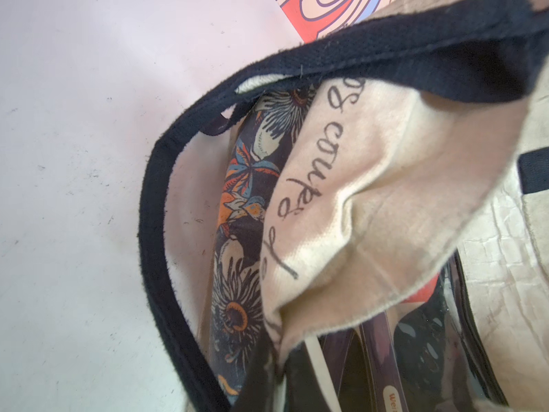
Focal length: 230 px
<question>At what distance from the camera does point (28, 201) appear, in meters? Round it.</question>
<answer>Around 0.14 meters</answer>
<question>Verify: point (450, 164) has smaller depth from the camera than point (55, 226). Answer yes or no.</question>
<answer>Yes</answer>
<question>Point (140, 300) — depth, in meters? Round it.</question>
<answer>Around 0.16 meters</answer>
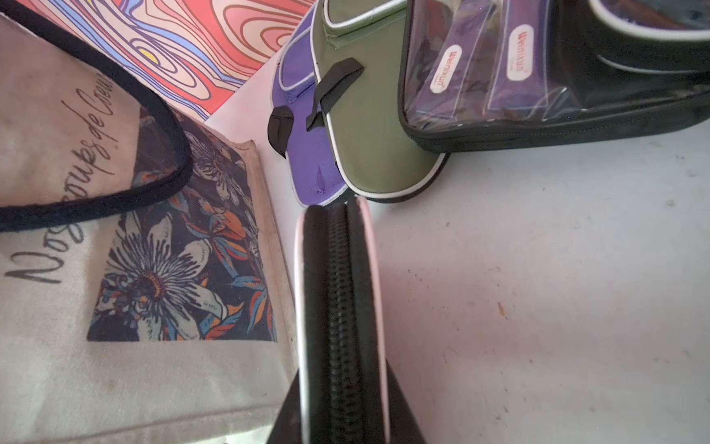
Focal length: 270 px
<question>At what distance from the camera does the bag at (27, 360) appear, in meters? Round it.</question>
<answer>Around 0.12 meters</answer>
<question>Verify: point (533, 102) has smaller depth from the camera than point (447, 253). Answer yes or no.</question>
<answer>Yes</answer>
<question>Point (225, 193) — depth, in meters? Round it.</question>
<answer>Around 0.27 meters</answer>
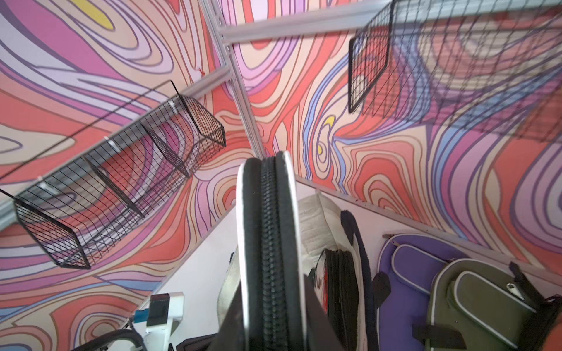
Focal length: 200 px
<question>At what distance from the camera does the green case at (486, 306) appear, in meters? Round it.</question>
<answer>Around 0.35 meters</answer>
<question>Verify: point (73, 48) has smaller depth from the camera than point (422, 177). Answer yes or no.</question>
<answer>Yes</answer>
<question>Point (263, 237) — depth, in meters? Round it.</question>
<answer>Around 0.07 meters</answer>
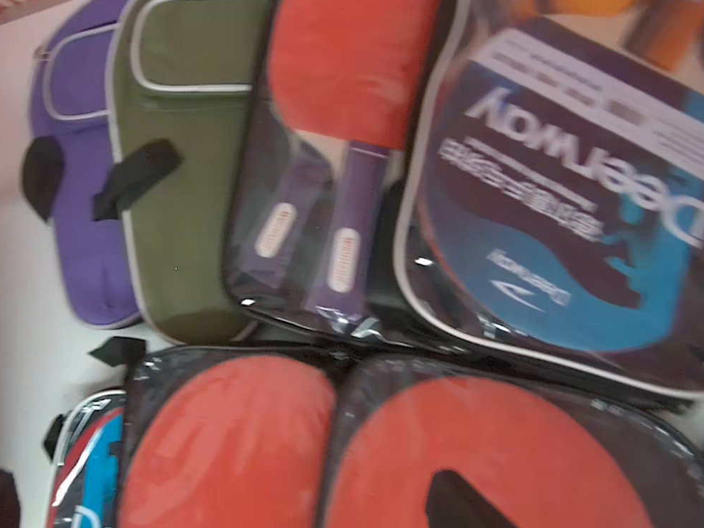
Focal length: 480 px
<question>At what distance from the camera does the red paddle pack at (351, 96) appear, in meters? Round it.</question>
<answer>Around 0.30 meters</answer>
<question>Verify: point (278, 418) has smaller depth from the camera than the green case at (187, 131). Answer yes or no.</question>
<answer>Yes</answer>
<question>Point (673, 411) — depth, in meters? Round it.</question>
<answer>Around 0.30 meters</answer>
